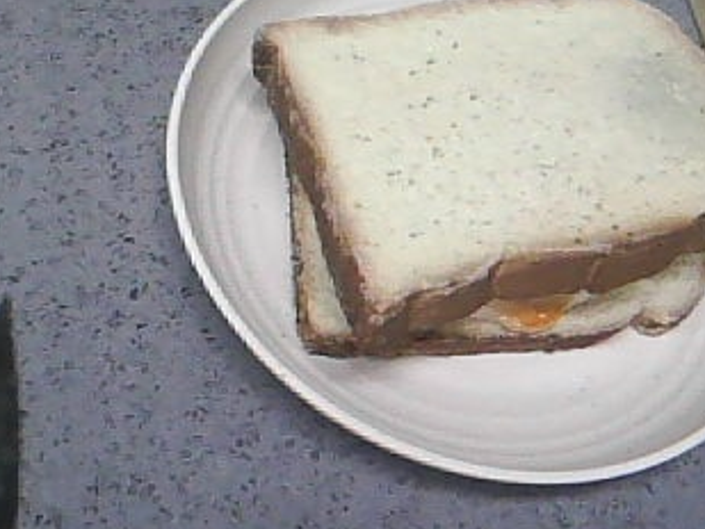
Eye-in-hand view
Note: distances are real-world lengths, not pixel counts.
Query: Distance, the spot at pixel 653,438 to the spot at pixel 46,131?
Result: 20.1 cm
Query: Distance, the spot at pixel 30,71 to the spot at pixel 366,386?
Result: 14.8 cm
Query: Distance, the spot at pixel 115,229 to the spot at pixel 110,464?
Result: 7.1 cm
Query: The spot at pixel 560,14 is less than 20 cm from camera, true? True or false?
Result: false
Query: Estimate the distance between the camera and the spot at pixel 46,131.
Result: 34.7 cm
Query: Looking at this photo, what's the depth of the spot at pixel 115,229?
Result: 33.4 cm
